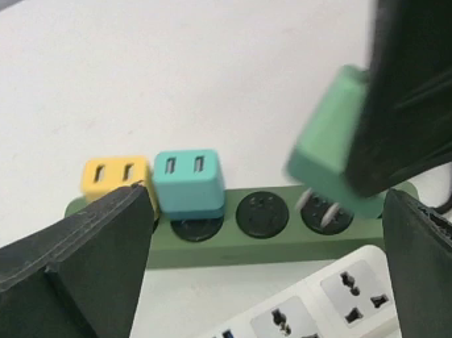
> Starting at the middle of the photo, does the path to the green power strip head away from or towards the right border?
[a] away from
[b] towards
b
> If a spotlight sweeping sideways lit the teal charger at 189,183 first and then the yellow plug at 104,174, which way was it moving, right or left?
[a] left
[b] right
a
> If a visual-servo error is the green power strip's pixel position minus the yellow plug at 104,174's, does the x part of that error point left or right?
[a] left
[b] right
b
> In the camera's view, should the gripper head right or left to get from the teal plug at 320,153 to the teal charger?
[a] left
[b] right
a
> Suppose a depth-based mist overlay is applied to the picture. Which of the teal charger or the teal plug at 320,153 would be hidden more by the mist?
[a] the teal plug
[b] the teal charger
b
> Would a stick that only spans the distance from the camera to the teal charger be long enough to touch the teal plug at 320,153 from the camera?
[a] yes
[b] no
a
